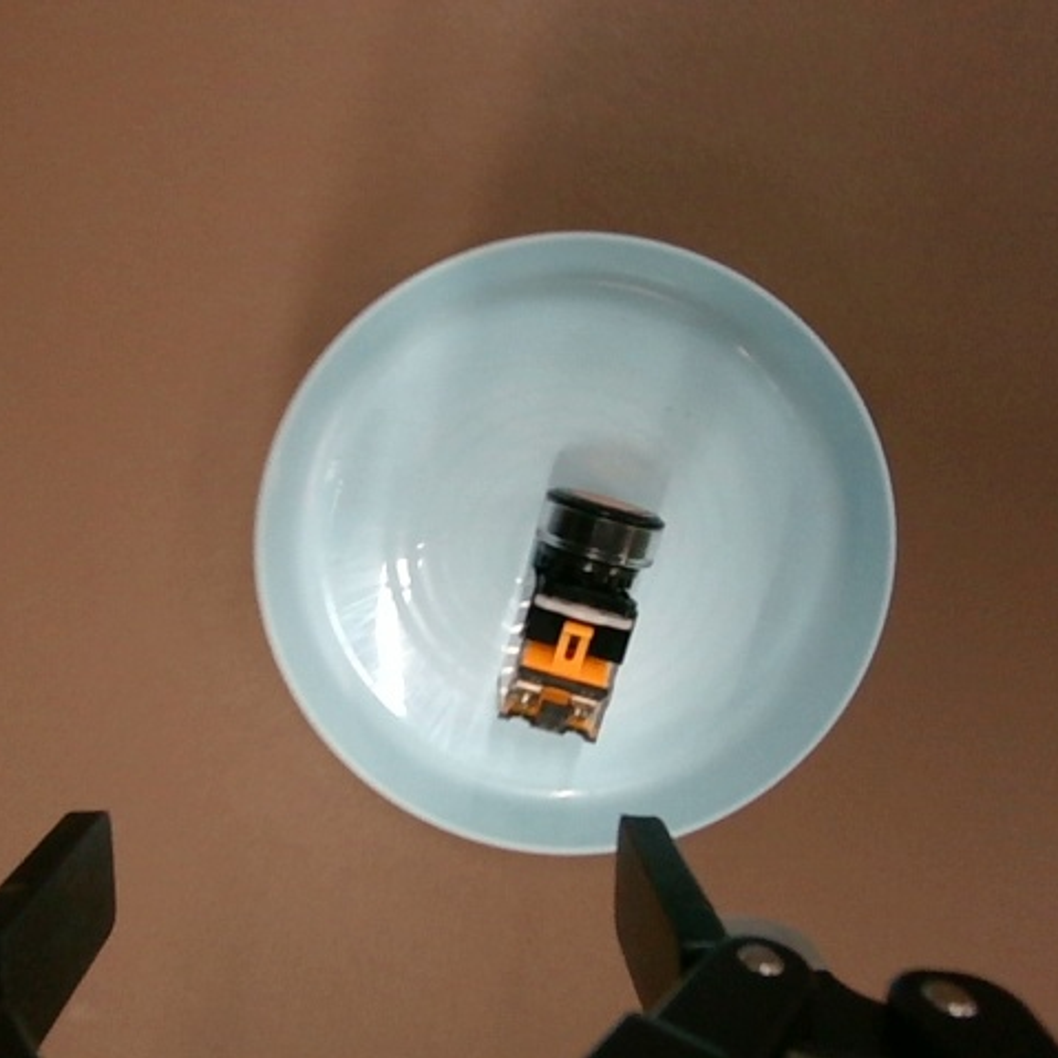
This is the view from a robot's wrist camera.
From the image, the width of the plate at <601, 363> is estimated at 18.6 cm.
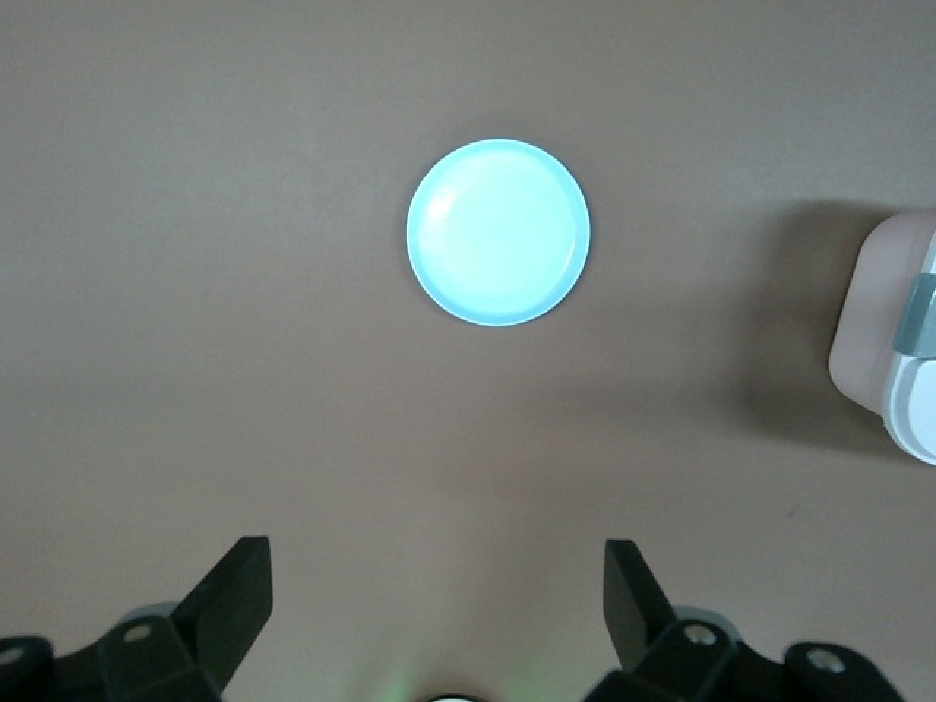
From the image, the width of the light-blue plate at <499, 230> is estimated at 18.6 cm.
